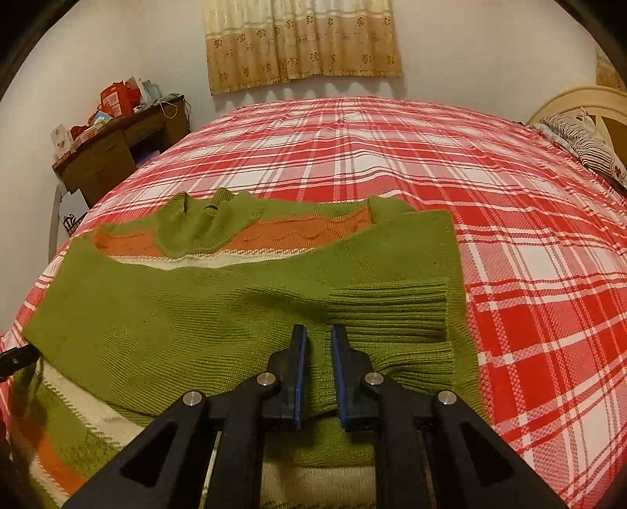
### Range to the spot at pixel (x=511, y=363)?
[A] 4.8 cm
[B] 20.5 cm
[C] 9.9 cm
C

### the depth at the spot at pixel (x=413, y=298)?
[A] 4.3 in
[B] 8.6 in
A

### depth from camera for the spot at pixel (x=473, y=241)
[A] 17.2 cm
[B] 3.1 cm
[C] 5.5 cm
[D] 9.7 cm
A

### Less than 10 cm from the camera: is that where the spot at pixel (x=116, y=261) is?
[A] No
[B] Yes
A

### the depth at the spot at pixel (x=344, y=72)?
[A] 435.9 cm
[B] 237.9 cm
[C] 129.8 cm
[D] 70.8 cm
C

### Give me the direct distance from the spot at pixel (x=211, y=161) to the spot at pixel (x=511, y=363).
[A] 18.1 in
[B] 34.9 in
A

